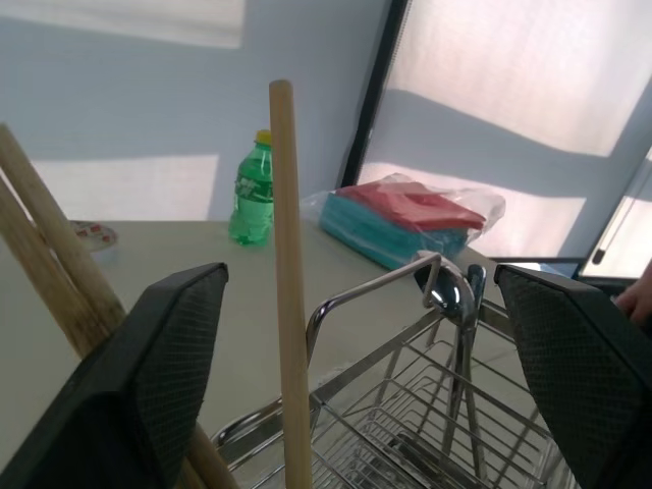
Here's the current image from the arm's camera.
The distance between the lens and the surface at <152, 288> is 78 mm.
From where the picture was taken, the surface at <602, 349> is about 63 mm away.
The distance between the camera and the surface at <334, 94> comes out to 852 mm.
The camera is separated from the surface at <147, 207> by 748 mm.
The surface at <111, 237> is at a depth of 457 mm.
